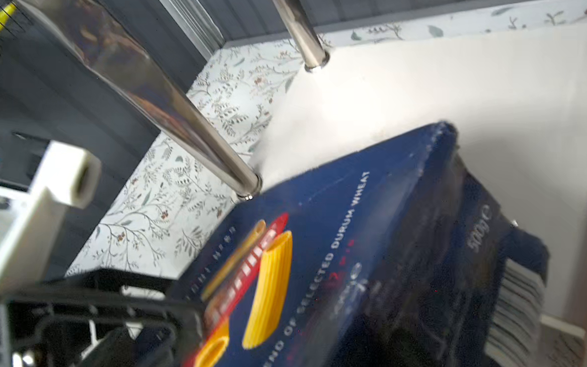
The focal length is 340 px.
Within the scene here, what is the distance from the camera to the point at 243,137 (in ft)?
1.591

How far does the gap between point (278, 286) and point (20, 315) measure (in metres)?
0.100

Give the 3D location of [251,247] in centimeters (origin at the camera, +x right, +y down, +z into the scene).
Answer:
(-2.3, 3.0, 17.6)

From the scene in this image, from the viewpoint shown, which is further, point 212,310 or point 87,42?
point 87,42

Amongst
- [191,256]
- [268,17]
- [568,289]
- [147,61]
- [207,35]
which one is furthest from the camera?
[207,35]

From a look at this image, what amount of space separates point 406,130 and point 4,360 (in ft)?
0.890

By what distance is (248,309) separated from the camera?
0.437ft

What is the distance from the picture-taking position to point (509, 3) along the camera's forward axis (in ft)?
1.274

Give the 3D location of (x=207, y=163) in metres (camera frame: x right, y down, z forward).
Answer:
(-0.077, -0.017, 0.285)

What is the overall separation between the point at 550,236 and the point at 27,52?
659 millimetres

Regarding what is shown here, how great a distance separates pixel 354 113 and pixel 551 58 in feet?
0.464

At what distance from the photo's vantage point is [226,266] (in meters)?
0.186

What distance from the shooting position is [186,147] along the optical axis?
26.8 centimetres

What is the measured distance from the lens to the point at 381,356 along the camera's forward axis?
0.315 feet

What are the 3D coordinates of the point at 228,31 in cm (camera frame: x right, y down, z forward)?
(-14.3, -31.0, 69.7)

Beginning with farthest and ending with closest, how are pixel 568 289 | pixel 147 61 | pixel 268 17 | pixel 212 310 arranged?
pixel 268 17 → pixel 147 61 → pixel 568 289 → pixel 212 310

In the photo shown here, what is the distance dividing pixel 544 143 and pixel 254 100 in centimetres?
37.9

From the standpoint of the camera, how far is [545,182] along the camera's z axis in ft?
0.702

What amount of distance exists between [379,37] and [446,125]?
14.72 inches

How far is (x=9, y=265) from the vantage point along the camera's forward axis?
159mm

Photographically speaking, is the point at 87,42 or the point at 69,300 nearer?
the point at 69,300

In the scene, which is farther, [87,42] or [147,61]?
[147,61]

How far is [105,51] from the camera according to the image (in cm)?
20.2
